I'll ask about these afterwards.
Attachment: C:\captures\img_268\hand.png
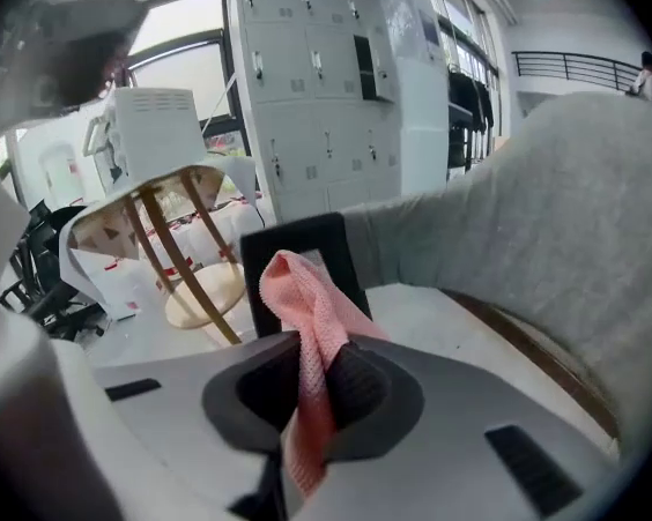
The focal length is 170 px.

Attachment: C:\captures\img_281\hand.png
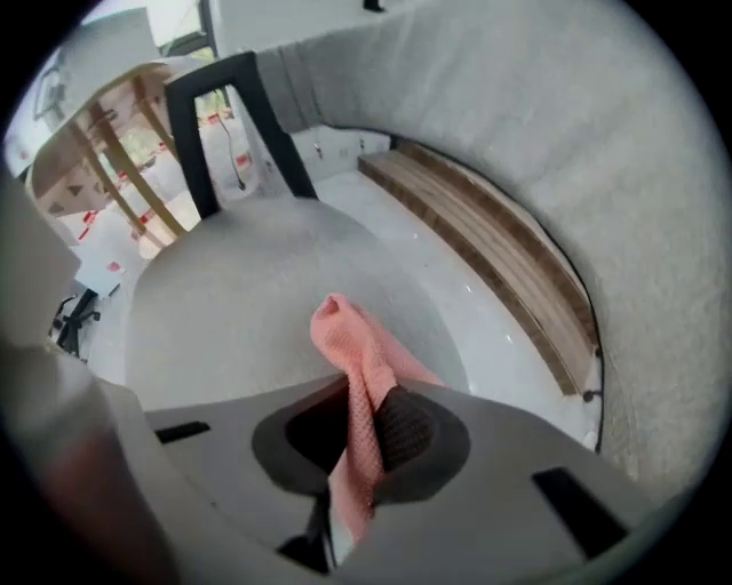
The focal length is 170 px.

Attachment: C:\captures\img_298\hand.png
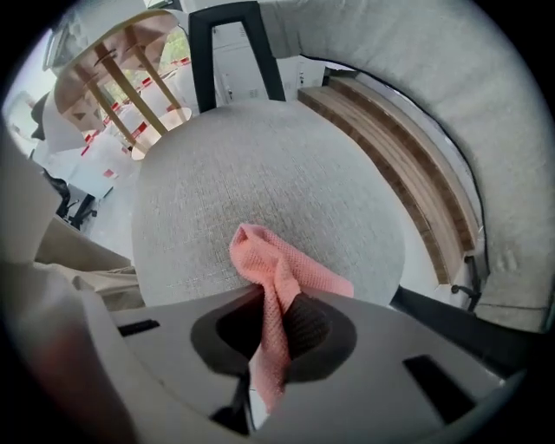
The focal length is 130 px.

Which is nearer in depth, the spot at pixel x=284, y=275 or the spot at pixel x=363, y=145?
The spot at pixel x=284, y=275
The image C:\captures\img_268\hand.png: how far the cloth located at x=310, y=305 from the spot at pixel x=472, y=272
19cm
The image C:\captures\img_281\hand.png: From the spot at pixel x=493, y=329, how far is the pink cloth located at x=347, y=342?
76cm
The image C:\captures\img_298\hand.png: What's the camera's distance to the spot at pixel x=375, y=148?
61cm
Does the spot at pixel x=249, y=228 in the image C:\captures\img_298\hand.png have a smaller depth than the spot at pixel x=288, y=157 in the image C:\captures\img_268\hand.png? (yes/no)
Yes
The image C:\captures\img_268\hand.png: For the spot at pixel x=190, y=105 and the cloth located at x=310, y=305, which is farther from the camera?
The spot at pixel x=190, y=105
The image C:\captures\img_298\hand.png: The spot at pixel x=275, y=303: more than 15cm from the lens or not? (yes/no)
No
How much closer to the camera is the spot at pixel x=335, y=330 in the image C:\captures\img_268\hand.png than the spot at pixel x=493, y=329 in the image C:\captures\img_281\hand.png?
52cm
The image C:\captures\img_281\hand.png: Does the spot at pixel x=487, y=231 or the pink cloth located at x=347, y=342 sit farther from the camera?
The spot at pixel x=487, y=231
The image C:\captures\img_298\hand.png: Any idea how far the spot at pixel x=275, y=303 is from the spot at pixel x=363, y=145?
94cm
